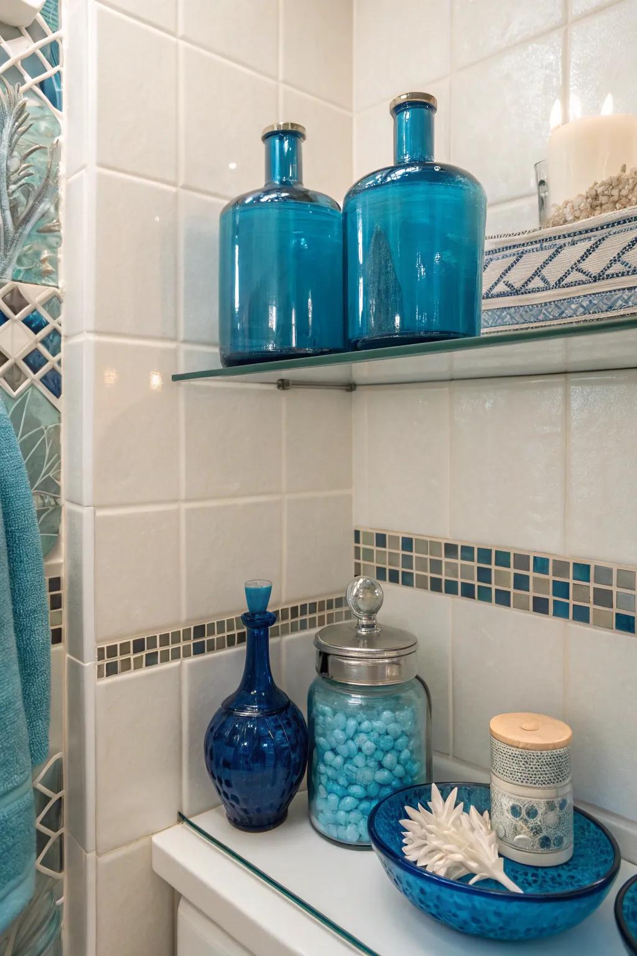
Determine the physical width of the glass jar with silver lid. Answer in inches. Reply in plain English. Somewhere near 4.4 inches.
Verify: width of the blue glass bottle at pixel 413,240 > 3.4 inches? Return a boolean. true
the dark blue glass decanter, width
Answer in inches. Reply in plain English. Somewhere near 3.7 inches.
